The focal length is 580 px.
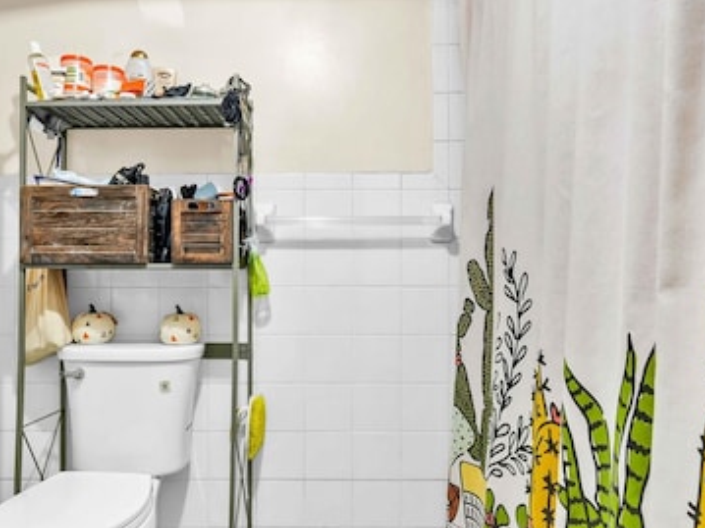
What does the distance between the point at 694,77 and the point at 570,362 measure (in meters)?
0.45

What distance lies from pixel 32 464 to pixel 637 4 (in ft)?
6.88

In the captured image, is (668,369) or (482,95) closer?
(668,369)

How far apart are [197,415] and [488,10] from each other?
153 centimetres

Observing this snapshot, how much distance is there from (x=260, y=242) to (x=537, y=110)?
1048 millimetres

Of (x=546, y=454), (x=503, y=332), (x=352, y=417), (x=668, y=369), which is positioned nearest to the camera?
(x=668, y=369)

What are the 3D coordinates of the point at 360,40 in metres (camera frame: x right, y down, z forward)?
(0.03, -0.76, 1.95)

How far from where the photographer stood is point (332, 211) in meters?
1.96

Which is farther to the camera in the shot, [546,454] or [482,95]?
[482,95]

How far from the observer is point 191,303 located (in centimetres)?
192

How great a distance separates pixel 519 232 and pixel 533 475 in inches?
19.8

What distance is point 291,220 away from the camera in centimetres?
191

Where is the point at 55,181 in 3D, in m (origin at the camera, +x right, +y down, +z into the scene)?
(-0.87, -0.24, 1.69)

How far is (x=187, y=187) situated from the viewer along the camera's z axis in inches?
69.3

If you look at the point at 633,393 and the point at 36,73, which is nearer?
the point at 633,393

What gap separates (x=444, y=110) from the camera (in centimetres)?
197

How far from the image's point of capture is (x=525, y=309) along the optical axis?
49.8 inches

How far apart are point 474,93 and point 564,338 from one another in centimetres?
99

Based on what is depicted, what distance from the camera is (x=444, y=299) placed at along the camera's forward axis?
1.96 m

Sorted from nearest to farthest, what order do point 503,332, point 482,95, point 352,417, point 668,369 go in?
point 668,369
point 503,332
point 482,95
point 352,417

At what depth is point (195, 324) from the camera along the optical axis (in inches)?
73.3

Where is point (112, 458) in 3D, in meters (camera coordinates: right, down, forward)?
(-0.73, 0.59, 1.75)

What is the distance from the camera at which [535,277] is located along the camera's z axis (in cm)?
120
